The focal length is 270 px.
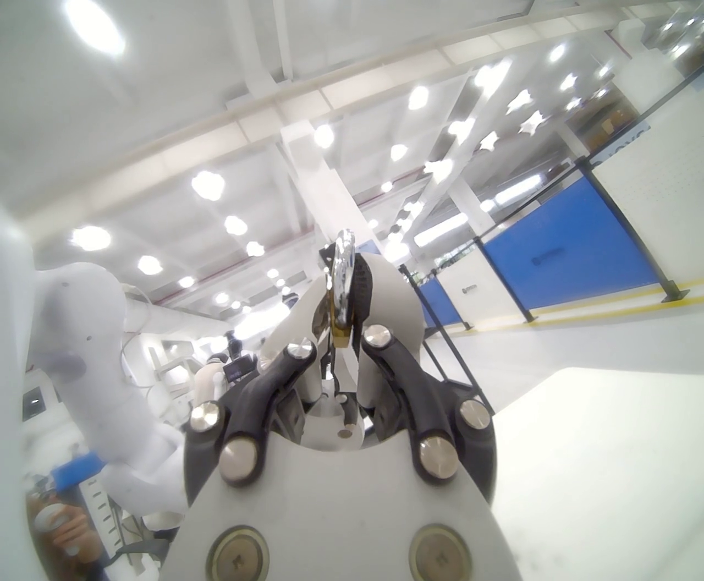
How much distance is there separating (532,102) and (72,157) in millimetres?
9186

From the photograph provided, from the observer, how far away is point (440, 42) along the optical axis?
15.008 feet

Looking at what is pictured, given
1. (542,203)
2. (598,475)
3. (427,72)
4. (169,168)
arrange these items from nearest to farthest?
(598,475) < (542,203) < (169,168) < (427,72)

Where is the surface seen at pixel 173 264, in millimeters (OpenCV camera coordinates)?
(-3996, -286, 5837)

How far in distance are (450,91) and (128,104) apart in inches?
219.64

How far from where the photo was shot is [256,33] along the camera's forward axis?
341.9 cm

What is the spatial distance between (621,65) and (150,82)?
9.072m

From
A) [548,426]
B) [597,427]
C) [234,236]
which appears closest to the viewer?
[597,427]

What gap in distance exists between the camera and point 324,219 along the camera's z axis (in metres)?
4.688

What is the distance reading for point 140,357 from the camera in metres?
6.168

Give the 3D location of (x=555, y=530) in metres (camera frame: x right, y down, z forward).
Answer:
(0.241, 0.298, 0.277)

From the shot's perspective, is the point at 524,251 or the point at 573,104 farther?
the point at 573,104

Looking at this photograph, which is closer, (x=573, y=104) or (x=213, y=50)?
(x=213, y=50)

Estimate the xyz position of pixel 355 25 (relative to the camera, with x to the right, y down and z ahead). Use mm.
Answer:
(71, -3846, 3854)

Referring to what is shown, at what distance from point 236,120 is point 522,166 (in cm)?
816.1

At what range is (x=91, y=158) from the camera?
359.4 centimetres

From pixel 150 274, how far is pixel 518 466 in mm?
7110

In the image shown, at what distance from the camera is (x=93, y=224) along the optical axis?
399.6cm

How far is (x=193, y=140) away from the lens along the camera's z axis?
3935 mm

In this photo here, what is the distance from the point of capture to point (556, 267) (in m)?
2.350

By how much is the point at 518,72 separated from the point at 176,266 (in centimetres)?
850.8

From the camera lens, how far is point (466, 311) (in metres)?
3.814

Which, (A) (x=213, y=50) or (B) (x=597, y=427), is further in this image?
(A) (x=213, y=50)
